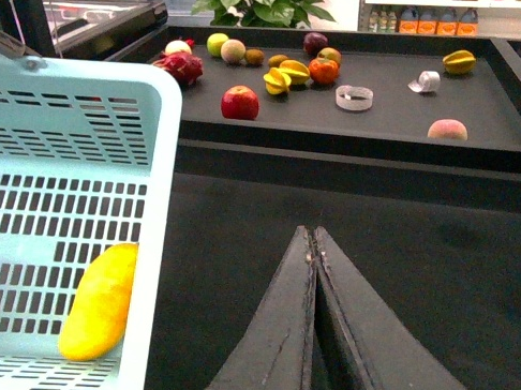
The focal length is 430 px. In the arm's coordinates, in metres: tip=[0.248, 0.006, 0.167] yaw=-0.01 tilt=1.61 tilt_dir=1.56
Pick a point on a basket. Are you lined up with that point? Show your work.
Basket: pixel (28, 81)
Where the gripper would land, going straight down: below the image
Offset right in the image ~ -0.220 m
Offset up in the image ~ 0.275 m
Image right, in the arm's axes = (cos(yaw), sin(yaw)) = (cos(-0.01), sin(-0.01)) = (1.000, -0.010)
Image up, in the arm's axes = (-sin(yaw), cos(yaw)) = (0.010, 1.000)
Move = offset right * image right + offset up * image up = -0.220 * (1.000, -0.010) + 0.275 * (0.010, 1.000) = (-0.217, 0.277) m
Goal = tip + move = (0.248, 0.006) + (-0.217, 0.277) = (0.031, 0.283) m
Length of the move = sqrt((-0.217)**2 + 0.277**2) = 0.352 m
Lined up (within 0.02 m)? 0.352 >= 0.02, so no
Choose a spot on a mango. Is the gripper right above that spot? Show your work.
Mango: pixel (99, 301)
Where the gripper would land, going straight down: below the image
Offset right in the image ~ -0.186 m
Offset up in the image ~ 0.226 m
Image right, in the arm's axes = (cos(yaw), sin(yaw)) = (cos(-0.01), sin(-0.01)) = (1.000, -0.010)
Image up, in the arm's axes = (-sin(yaw), cos(yaw)) = (0.010, 1.000)
Move = offset right * image right + offset up * image up = -0.186 * (1.000, -0.010) + 0.226 * (0.010, 1.000) = (-0.184, 0.228) m
Goal = tip + move = (0.248, 0.006) + (-0.184, 0.228) = (0.064, 0.234) m
Length of the move = sqrt((-0.184)**2 + 0.228**2) = 0.293 m
Lined up (within 0.02 m)? 0.293 >= 0.02, so no
